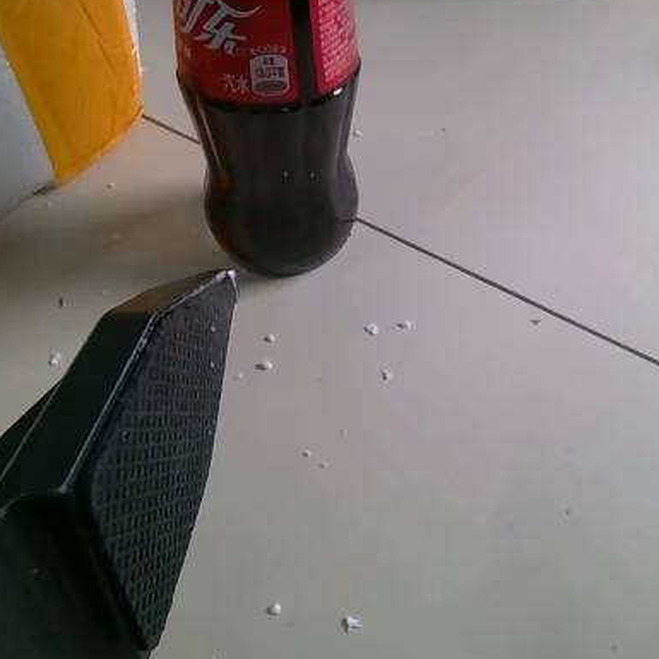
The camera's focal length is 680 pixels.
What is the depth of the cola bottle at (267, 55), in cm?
19.9
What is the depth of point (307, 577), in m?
0.169
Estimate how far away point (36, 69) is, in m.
0.236
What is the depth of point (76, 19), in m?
0.242
